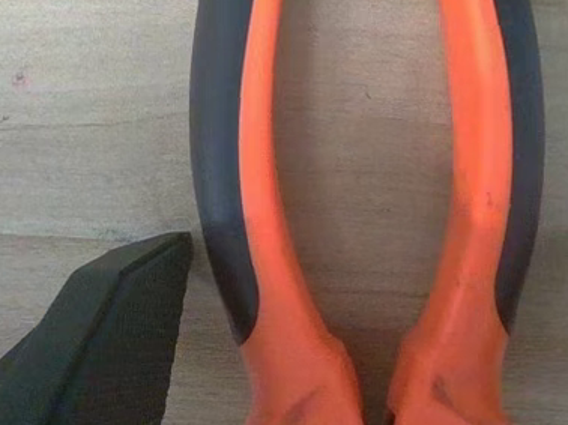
> Tell me the distance from the camera to the spot at x=442, y=36.
around 10.4 cm
> What's the range from the camera to the spot at x=514, y=99?
around 8.6 cm
> How much is the distance from the spot at x=441, y=197 to the spot at x=214, y=107?
around 4.3 cm
> How far do you reckon the spot at x=78, y=116 is from the spot at x=51, y=38?
around 1.5 cm
> Find the depth of the spot at x=441, y=197.
around 10.4 cm
> Depth estimate for the spot at x=51, y=38, please.
around 10.6 cm
> What's the camera's distance to the spot at x=214, y=107?
around 8.9 cm
